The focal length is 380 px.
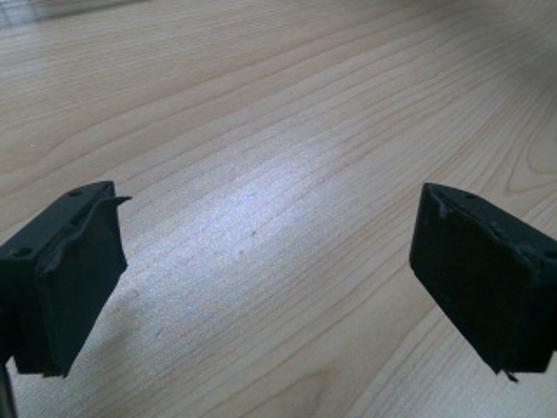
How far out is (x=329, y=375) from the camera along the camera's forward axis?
13.1cm

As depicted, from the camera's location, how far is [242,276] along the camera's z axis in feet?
0.455

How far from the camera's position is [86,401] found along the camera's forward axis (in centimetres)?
10.5

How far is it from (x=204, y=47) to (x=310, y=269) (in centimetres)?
12.7

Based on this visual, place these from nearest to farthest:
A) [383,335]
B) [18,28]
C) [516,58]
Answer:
1. [383,335]
2. [18,28]
3. [516,58]

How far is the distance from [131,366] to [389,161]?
14.6 centimetres

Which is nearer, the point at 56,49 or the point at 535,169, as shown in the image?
the point at 56,49

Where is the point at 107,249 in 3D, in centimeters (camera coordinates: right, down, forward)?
(-4.3, 1.0, 9.1)

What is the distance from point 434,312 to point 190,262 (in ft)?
0.322

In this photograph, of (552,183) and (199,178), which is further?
(552,183)

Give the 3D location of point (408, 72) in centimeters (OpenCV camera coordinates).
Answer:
(7.7, -8.2, 23.5)

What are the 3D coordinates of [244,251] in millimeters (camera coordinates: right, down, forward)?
(-13, 16, 144)

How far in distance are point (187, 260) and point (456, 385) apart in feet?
0.355

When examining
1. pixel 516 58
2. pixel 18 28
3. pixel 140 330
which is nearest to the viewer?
pixel 140 330

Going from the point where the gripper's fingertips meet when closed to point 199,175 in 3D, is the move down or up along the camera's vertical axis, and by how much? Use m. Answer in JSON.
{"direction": "up", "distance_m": 0.022}

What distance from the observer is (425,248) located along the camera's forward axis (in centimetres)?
10.2

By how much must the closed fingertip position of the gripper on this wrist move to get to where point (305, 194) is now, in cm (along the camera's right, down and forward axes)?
(1.2, -1.4, 5.2)

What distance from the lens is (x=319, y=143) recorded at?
0.183 metres

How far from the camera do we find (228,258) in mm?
140

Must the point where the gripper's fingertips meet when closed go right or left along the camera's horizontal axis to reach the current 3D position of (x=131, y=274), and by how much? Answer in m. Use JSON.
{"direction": "left", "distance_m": 0.050}

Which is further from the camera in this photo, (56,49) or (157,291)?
(56,49)

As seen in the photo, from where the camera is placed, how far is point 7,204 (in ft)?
0.410

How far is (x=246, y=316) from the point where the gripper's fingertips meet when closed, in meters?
0.036

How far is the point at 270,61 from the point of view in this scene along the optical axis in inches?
7.99

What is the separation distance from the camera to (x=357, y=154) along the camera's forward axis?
18.7cm

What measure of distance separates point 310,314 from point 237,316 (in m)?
0.027
